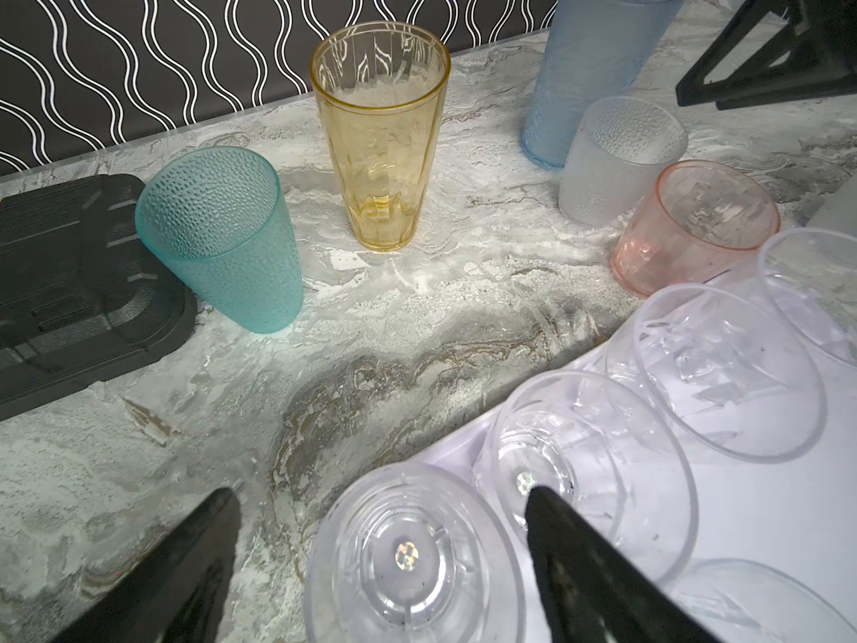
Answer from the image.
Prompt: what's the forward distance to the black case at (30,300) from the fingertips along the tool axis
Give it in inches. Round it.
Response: I'd say 6 in.

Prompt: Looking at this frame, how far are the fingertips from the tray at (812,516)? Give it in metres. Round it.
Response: Around 0.30 m, I'd say.

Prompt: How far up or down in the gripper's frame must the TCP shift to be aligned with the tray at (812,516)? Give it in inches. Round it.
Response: The up/down offset of the tray at (812,516) from the tool axis, in the gripper frame, is 5 in down.

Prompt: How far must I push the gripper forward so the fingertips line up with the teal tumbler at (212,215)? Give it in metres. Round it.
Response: Still 0.18 m.

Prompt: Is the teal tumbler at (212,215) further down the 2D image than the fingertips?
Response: Nope.

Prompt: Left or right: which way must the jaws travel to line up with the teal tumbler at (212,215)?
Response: left

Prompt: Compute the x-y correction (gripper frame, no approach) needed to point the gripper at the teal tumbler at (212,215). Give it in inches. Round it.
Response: Shift 5 in to the left and 1 in up.

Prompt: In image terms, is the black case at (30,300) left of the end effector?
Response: yep

